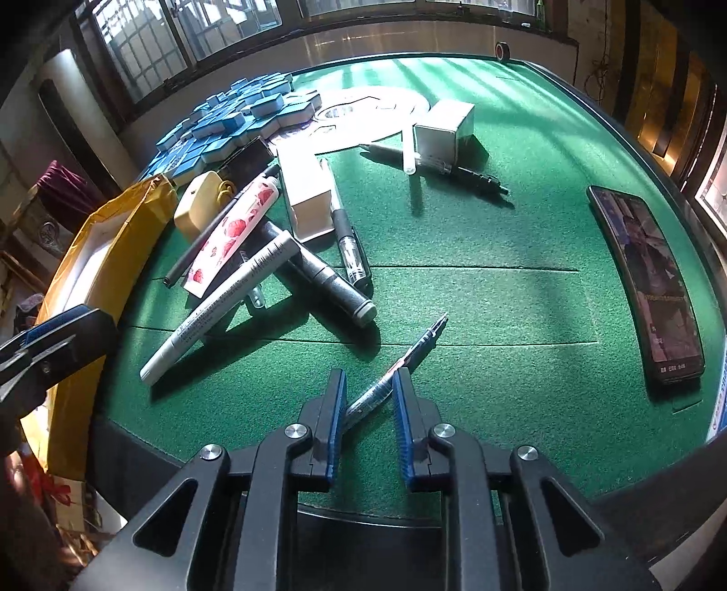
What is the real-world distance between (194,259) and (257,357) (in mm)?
91

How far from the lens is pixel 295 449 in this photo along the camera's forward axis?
2.77 inches

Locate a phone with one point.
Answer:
(644,282)

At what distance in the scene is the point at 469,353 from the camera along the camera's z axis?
5.16 inches

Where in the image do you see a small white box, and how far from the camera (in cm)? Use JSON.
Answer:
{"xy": [443, 132], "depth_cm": 18.0}

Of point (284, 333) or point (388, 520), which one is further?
point (284, 333)

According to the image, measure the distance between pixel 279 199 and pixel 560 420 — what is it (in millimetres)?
252

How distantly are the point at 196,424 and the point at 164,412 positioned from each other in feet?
0.11

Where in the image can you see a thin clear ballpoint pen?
(404, 358)

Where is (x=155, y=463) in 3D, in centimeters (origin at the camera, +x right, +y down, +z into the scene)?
(-12.9, 9.6, 11.4)

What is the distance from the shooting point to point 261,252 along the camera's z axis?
0.15m

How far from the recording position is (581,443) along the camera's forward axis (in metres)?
0.10

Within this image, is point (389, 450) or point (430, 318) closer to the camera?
point (389, 450)

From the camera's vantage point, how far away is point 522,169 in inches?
7.64

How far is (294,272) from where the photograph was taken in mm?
175

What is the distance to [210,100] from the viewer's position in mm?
374

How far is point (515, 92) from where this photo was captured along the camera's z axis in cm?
29.5

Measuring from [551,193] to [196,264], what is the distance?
10.78 inches

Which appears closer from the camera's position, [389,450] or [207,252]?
[389,450]

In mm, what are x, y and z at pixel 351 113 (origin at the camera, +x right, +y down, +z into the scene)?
(-17, -243, 290)
